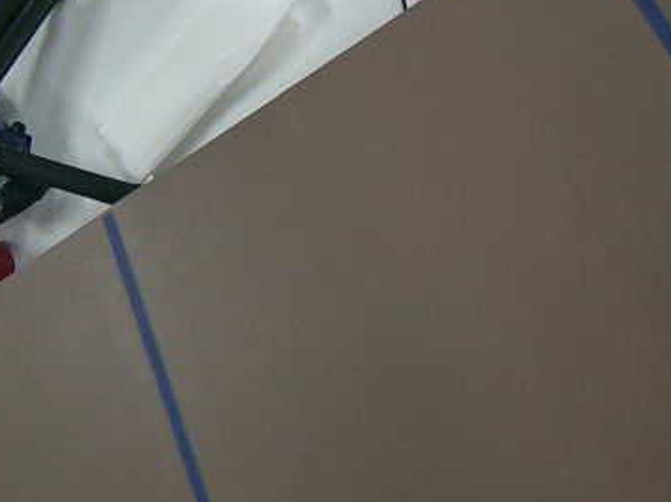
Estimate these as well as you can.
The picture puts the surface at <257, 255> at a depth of 23.5 inches.
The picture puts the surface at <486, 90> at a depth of 21.2 inches.
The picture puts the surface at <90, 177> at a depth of 30.7 inches.
